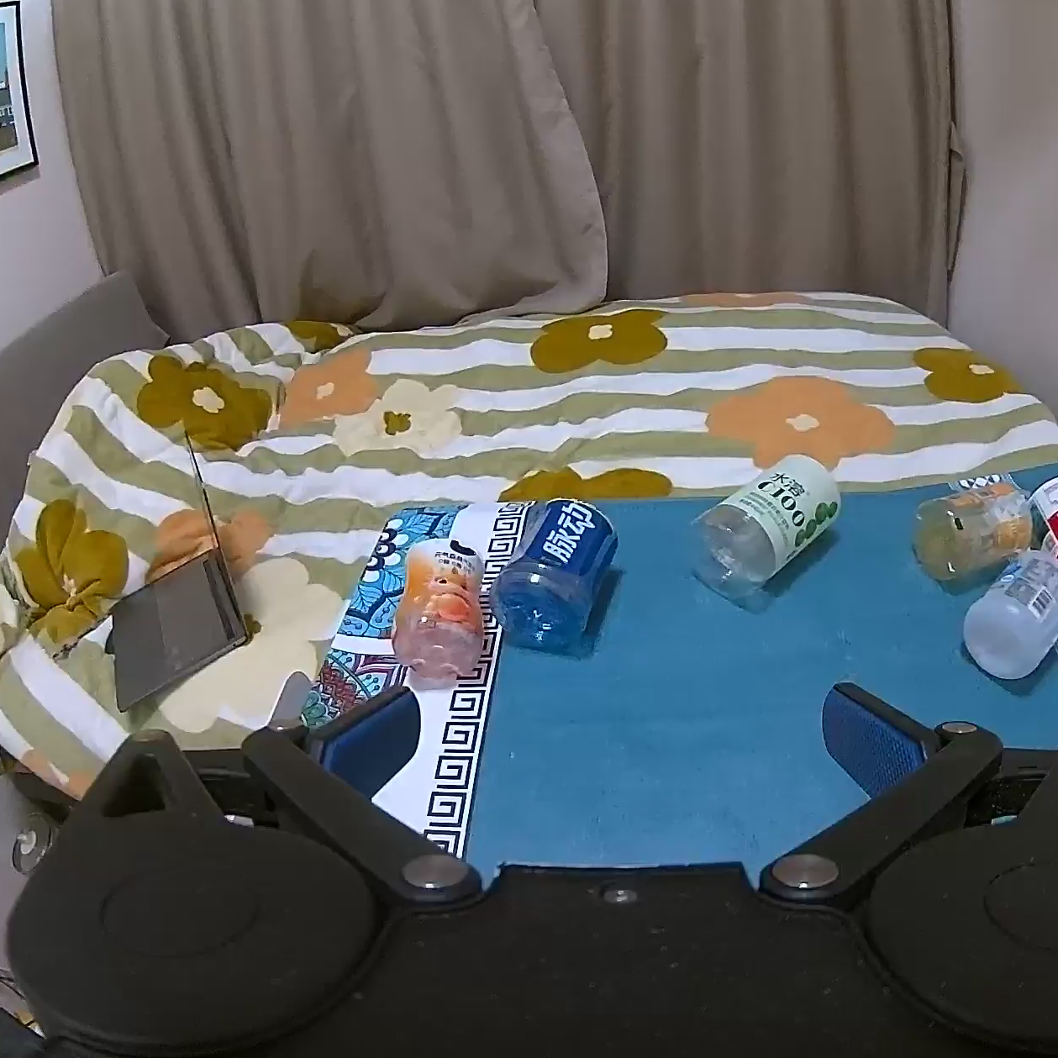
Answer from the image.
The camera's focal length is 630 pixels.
If the pink cup at (x=438, y=613) and the grey laptop were both pushed leftward across the camera's view, which of the pink cup at (x=438, y=613) or the grey laptop would be in the lead?
The grey laptop

Stitching this image onto the right end of a panorama, would the grey laptop sit nearer the stitch line than the far edge?
Yes

Suppose the pink cup at (x=438, y=613) stays put and the orange cup at (x=975, y=529) gets nudged toward it. Seen from the camera, does the orange cup at (x=975, y=529) slide right or left?
Left

With x counting up from the image's left edge, would assigning the blue cup at (x=555, y=576)'s x to the orange cup at (x=975, y=529) by mistake give an x that is too small or too large?
Too small

Is the claim 'the grey laptop is nearer the camera than the orange cup at (x=975, y=529)' false?
Yes

If the white barcode cup at (x=1022, y=615) were dragged vertically to the bottom of the photo, would the bottom-right quarter contain it?
Yes

